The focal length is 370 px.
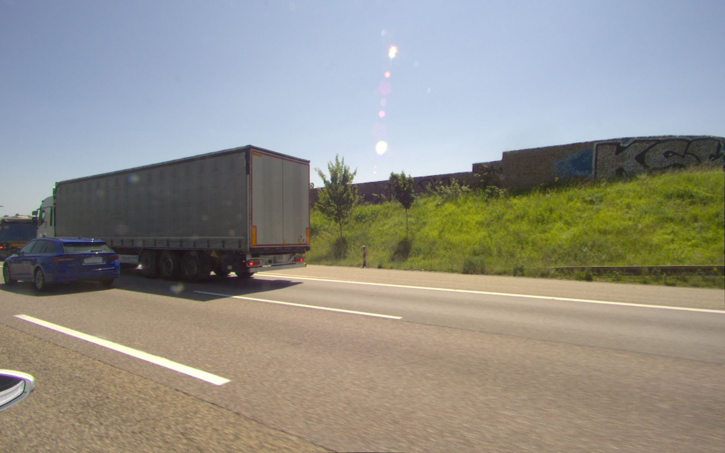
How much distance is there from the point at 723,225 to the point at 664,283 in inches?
227

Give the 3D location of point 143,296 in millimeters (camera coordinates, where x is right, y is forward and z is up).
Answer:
(-5360, 9054, -1494)

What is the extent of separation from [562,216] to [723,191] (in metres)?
6.12

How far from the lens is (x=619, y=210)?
57.6 feet

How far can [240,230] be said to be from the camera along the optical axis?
34.7ft

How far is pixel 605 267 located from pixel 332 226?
1849 centimetres

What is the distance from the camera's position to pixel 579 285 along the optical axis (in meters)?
11.5

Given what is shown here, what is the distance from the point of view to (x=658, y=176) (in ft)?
61.4

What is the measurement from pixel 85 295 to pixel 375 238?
1680 cm

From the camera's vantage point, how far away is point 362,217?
27.5 meters

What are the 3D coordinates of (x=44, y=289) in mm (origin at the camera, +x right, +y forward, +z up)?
(-8591, 10001, -1451)

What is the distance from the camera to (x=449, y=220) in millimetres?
22131

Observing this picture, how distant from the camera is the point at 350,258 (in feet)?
73.5

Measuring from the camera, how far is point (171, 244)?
12.5m

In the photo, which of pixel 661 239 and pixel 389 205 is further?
pixel 389 205

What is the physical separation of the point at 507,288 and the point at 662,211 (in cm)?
1079

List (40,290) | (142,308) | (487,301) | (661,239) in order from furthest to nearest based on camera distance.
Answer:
(661,239) → (40,290) → (487,301) → (142,308)

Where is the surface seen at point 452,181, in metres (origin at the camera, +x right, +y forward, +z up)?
(6.27, 25.94, 3.51)

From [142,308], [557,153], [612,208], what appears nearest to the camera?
[142,308]

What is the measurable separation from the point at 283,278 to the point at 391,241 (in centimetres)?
1071

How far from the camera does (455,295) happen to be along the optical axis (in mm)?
9682

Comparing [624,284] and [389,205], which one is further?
[389,205]

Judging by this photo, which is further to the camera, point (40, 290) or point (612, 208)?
point (612, 208)
